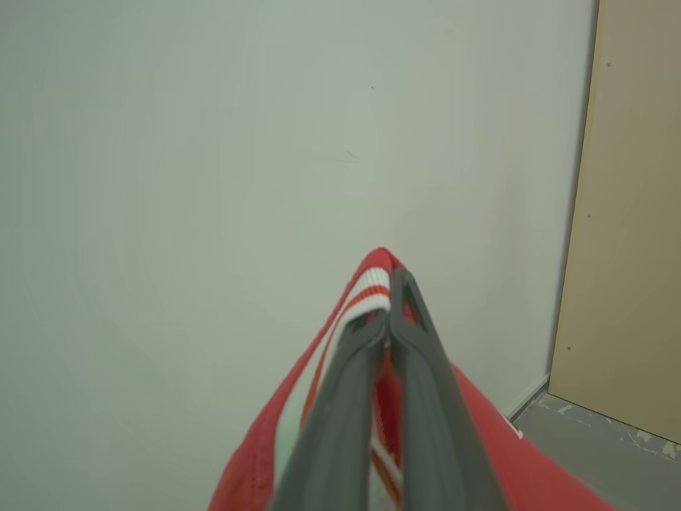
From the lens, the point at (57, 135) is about 252 millimeters away.
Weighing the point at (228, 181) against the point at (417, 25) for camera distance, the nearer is the point at (228, 181).
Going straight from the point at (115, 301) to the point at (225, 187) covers 129 millimeters.
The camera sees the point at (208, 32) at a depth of 295 millimeters.
